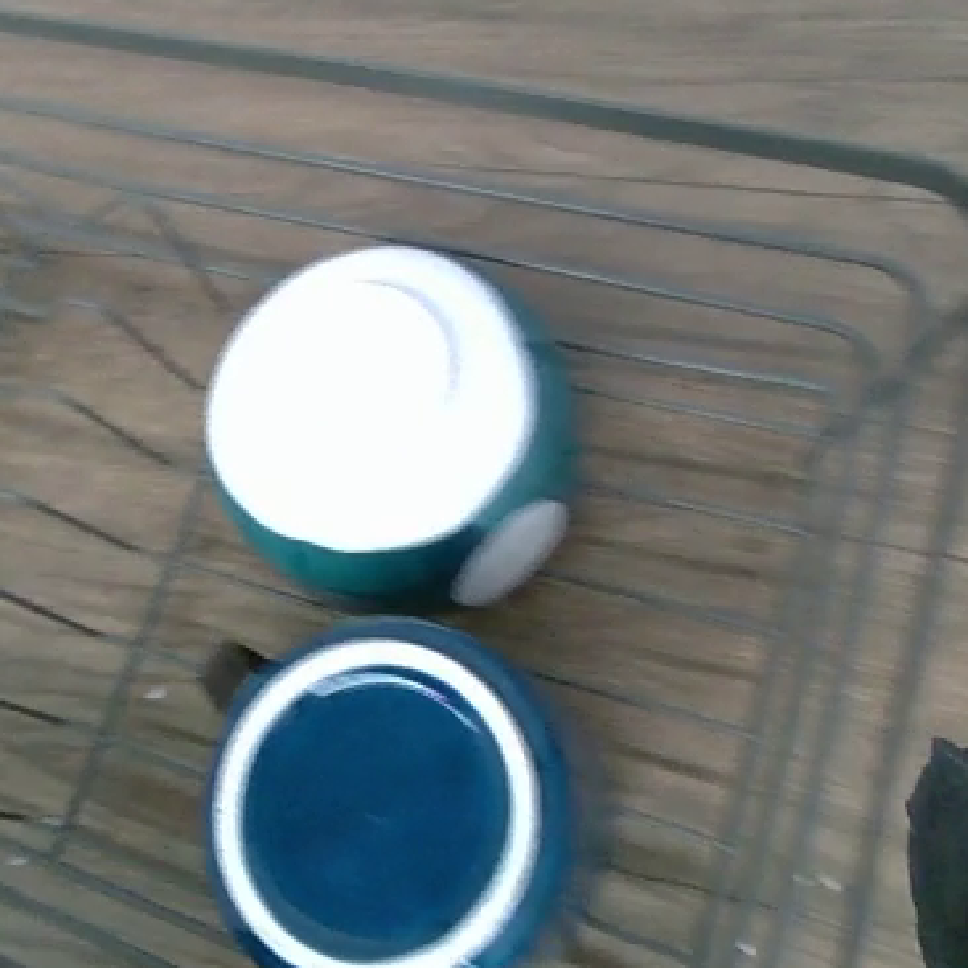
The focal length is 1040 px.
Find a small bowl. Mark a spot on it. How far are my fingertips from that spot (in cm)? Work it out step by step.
Where the fingertips would meet: pixel (429, 808), depth ~ 9.5 cm
Small bowl: pixel (398, 800), depth ~ 21.6 cm
Ahead = object depth - fingertip depth = 21.6 - 9.5 = 12.1 cm
Right of the fingertips ~ -0.5 cm
Down from the fingertips ~ 4.2 cm
Straight-line distance = sqrt(ahead**2 + right**2 + down**2) = sqrt(12.1**2 + (-0.5)**2 + 4.2**2) = 12.8 cm
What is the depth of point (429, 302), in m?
0.28
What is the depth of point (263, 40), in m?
0.43
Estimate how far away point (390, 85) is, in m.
0.41
